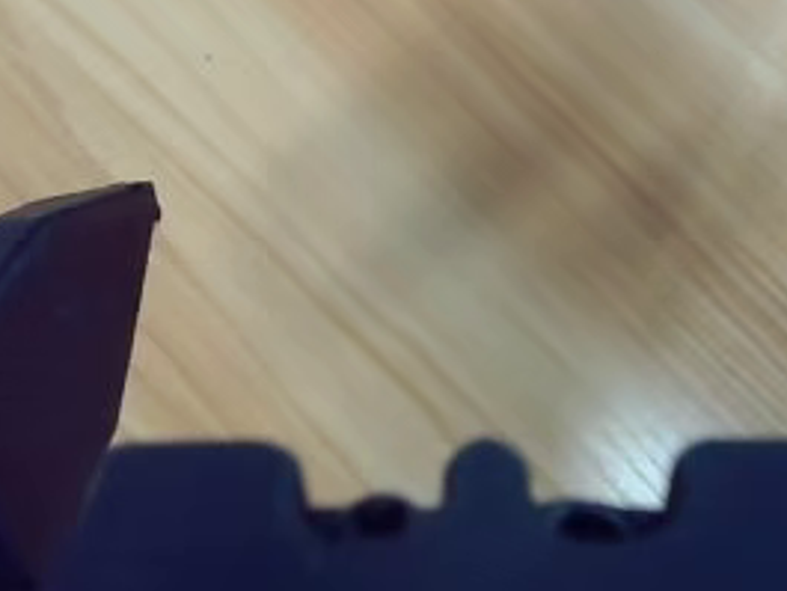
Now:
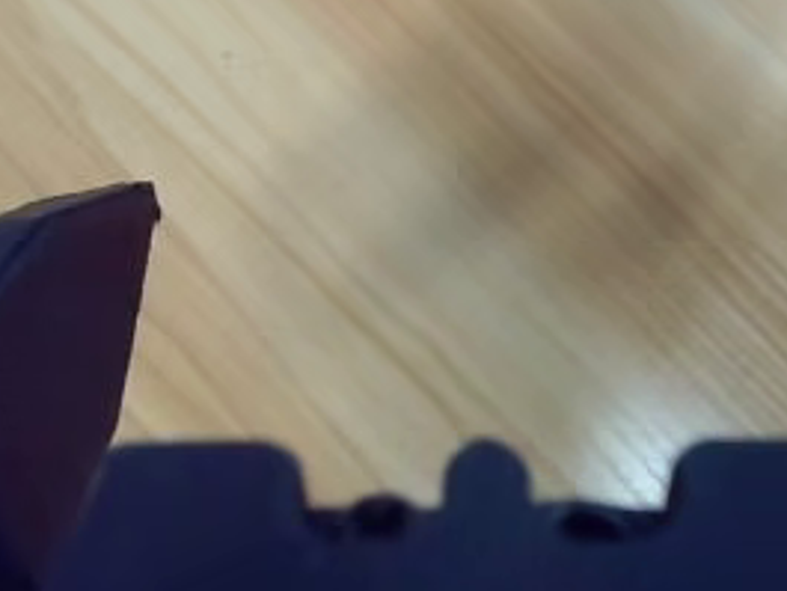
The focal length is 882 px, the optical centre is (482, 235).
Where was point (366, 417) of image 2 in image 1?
[352, 420]
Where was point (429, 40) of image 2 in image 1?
[412, 41]
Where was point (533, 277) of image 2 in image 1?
[517, 278]
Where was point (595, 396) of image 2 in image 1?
[580, 397]
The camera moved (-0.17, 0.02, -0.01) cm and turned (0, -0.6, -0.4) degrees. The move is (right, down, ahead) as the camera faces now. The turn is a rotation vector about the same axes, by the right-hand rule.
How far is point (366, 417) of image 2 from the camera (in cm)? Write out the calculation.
Same point in image 1: (352, 420)
Lens distortion: small
Corrected for the turn = (352, 420) rotated by (0, 0.6, 0.4) degrees = (360, 419)
Shift in x = 360 − 366 = -6 px, too small to triangulate
Estimated depth ≈ 24.4 cm
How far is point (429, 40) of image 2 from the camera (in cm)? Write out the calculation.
Same point in image 1: (412, 41)
Lens distortion: small
Corrected for the turn = (412, 41) rotated by (0, 0.6, 0.4) degrees = (423, 41)
Shift in x = 423 − 429 = -6 px, too small to triangulate
Estimated depth ≈ 25.6 cm
